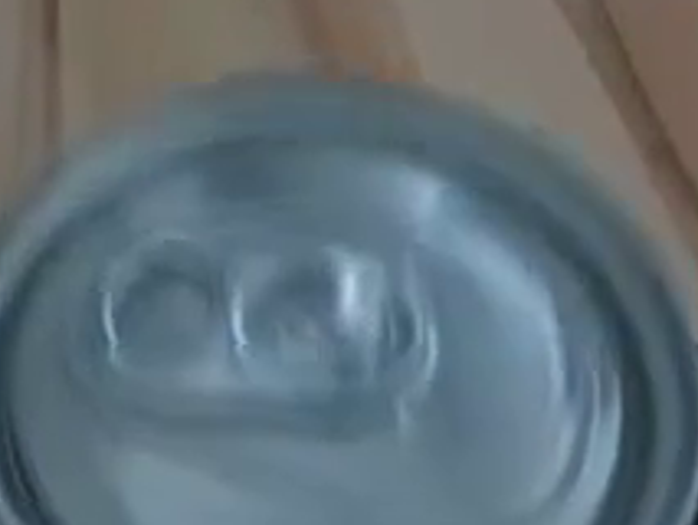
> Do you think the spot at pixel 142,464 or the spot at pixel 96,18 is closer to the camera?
spot at pixel 142,464
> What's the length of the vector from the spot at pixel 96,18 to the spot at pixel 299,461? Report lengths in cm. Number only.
23.1
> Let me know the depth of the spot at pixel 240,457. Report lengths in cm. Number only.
8.0
